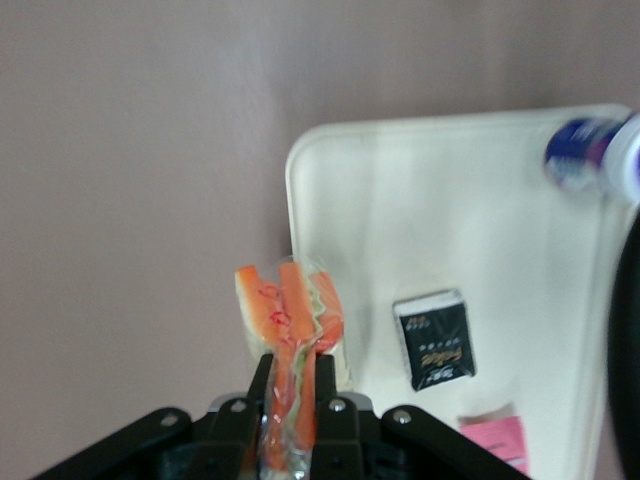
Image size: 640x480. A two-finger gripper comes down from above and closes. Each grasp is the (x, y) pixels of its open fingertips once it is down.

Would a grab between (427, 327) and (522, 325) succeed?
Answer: No

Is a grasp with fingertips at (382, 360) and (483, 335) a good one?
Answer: Yes

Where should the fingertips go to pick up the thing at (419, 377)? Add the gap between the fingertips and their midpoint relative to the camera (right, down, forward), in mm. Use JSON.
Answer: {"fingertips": [[385, 342], [475, 324]], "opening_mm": 77, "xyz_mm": [88, 78, 320]}

